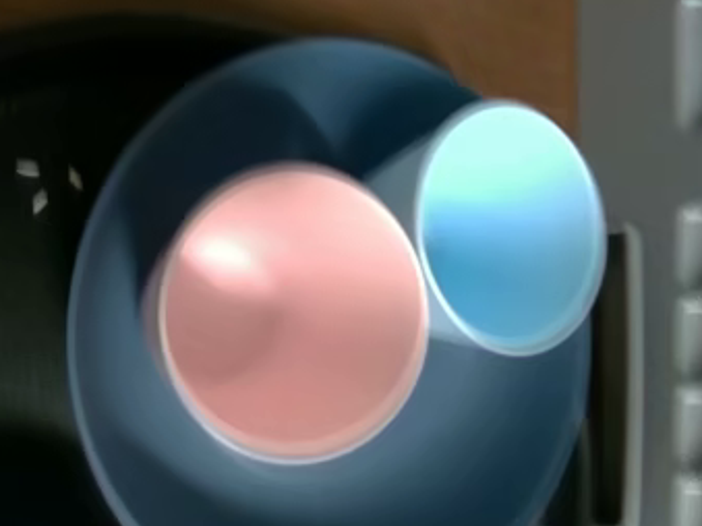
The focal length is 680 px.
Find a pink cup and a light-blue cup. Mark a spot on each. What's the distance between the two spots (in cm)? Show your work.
Pink cup: pixel (286, 293), depth ≈ 24.9 cm
Light-blue cup: pixel (489, 189), depth ≈ 24.5 cm
Difference across the image ≈ 8.3 cm
Depth difference = 24.9 - 24.5 = 0.4 cm
Distance = sqrt(difference across the image^2 + depth difference^2) = sqrt(8.3^2 + 0.4^2) = 8.3 cm
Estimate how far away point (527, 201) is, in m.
0.241
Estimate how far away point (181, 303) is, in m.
0.244
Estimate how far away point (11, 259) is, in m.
0.223
